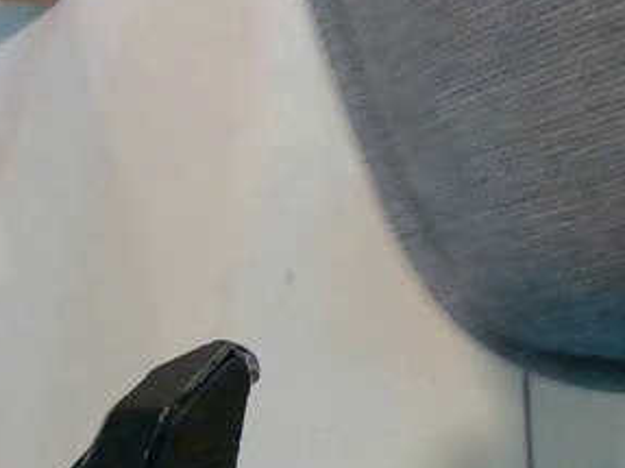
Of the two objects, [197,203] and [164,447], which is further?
[197,203]

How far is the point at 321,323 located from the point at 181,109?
0.15m

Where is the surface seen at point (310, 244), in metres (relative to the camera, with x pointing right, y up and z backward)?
(0.000, -0.006, -0.486)

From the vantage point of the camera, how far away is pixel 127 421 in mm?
90

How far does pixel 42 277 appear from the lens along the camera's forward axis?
58.6 centimetres

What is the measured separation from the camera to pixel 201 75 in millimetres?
525

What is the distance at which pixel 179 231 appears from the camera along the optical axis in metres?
0.53

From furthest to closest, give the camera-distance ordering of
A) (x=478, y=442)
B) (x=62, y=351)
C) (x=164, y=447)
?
(x=62, y=351), (x=478, y=442), (x=164, y=447)

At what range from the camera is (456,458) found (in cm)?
44.4

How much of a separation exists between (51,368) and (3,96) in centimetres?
17.4

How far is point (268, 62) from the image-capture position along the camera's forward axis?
19.82 inches

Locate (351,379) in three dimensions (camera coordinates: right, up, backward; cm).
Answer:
(2.1, -7.8, -47.3)

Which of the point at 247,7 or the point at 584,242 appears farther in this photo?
the point at 247,7

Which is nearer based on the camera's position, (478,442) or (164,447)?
(164,447)

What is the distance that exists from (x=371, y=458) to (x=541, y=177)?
1.257 feet

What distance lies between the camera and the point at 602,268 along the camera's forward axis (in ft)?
0.35

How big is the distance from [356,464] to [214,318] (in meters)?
0.12

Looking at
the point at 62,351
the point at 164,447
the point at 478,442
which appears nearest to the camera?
the point at 164,447

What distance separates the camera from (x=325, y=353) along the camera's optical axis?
48.1 cm

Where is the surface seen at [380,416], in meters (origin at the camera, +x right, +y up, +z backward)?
(0.036, -0.097, -0.465)

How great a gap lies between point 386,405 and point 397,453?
26 mm

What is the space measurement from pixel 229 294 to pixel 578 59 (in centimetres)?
42.4

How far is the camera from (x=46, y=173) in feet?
1.91
